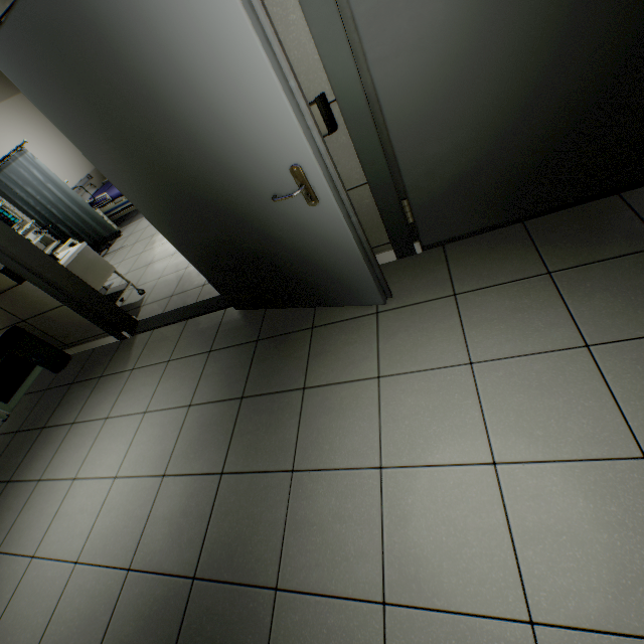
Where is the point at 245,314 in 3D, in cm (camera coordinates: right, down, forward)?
(-69, -7, 289)

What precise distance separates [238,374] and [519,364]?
1.82 metres

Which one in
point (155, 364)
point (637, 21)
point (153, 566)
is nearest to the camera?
point (637, 21)

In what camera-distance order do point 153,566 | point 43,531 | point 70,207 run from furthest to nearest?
point 70,207 → point 43,531 → point 153,566

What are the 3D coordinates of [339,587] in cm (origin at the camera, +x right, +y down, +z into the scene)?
(7, 111, 135)

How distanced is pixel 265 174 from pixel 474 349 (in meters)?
1.42

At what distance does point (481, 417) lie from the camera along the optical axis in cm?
151

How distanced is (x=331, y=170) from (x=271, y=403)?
1.44 meters

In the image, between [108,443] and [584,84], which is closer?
[584,84]

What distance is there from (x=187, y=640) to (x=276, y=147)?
231 centimetres

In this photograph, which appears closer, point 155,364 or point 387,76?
point 387,76

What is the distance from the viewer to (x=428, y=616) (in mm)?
1179

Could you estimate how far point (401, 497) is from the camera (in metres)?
1.45

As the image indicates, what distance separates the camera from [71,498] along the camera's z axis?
2.42 m

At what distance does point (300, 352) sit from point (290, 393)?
319 millimetres

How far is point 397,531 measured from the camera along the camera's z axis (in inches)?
54.3

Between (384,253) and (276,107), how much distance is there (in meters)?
1.31

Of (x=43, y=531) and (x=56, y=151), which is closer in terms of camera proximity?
(x=43, y=531)

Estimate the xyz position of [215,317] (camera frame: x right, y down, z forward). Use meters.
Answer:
(-1.02, -0.04, 3.08)

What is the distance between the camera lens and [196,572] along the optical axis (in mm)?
1659

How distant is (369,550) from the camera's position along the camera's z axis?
4.53 feet

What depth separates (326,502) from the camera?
1583 mm

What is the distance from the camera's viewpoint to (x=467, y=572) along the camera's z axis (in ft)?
3.95
